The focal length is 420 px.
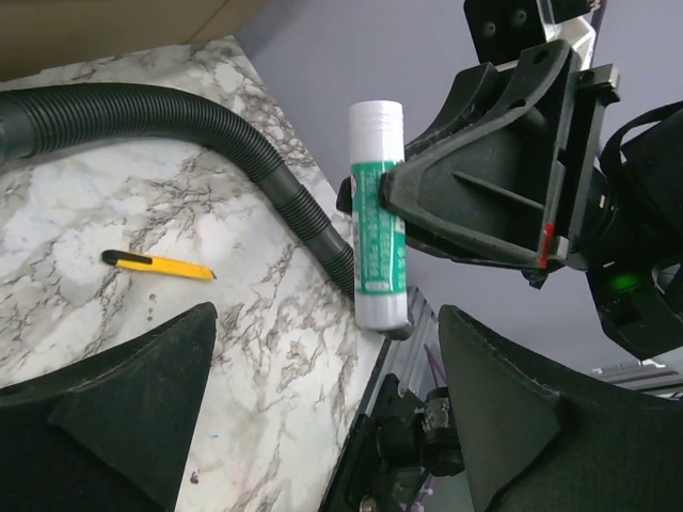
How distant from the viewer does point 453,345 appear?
130mm

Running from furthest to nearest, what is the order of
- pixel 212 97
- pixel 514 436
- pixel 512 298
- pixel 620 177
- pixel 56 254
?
pixel 512 298, pixel 212 97, pixel 56 254, pixel 620 177, pixel 514 436

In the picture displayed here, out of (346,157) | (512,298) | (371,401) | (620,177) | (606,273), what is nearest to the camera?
(620,177)

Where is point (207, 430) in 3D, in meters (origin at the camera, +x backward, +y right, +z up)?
(-0.366, -0.121, -0.149)

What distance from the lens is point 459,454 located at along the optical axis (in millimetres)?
441

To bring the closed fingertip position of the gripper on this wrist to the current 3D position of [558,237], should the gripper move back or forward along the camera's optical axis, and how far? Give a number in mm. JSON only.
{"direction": "forward", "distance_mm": 31}

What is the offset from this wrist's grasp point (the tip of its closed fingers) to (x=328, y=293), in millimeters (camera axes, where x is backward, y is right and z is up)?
(-425, -17, -26)

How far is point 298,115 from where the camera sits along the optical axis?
663 millimetres

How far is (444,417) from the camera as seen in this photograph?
1.530 ft

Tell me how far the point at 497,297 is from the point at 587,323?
15.0 centimetres

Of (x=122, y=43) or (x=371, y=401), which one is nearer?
(x=122, y=43)

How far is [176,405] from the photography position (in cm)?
11.4

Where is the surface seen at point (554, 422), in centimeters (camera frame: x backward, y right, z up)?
(-6.7, 3.4, -2.6)

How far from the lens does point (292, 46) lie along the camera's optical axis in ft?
2.003

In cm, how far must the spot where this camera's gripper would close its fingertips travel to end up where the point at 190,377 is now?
4.9

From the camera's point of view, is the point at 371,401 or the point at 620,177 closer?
the point at 620,177

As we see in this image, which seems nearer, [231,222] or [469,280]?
[231,222]

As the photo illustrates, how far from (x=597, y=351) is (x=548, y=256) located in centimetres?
66.0

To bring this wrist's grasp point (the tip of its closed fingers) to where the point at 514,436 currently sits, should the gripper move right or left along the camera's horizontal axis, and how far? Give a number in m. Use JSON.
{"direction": "right", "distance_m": 0.041}

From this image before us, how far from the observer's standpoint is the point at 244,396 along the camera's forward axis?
0.410m

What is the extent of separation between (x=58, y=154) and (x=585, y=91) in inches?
15.04

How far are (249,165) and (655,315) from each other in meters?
0.421

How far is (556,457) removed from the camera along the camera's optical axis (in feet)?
0.220

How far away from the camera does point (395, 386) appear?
611mm

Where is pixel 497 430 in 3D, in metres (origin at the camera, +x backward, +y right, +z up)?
(-0.092, 0.034, -0.038)

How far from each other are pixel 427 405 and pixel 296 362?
0.163 metres

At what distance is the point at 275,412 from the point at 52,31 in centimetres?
37.7
